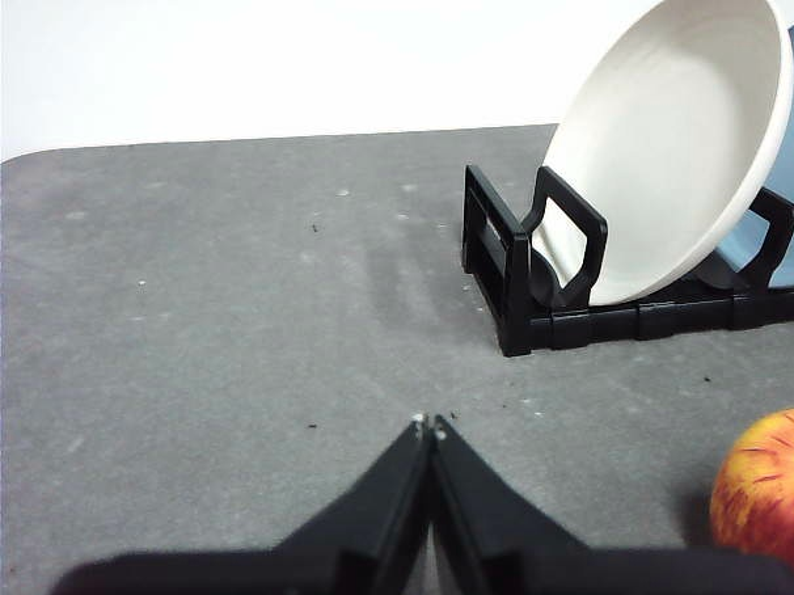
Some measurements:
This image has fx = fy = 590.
Q: Shift needed to aim at the apple, excluding any forward motion in centimetres?
A: right by 11.2 cm, then down by 5.3 cm
Q: Shift needed to aim at the white plate near (668,138), excluding any forward motion in centimetres?
A: right by 15.4 cm, then up by 4.4 cm
Q: What left-right shift would put the TCP in line with the black plate rack near (540,313) in centimetres?
A: right by 6.8 cm
Q: What's the depth of the white plate near (668,138) in this frame in centimetres?
A: ~38.5 cm
Q: Would the gripper still be short of the black plate rack near (540,313) after advancing 33 cm in the direction it points? Reply YES or NO.
A: NO
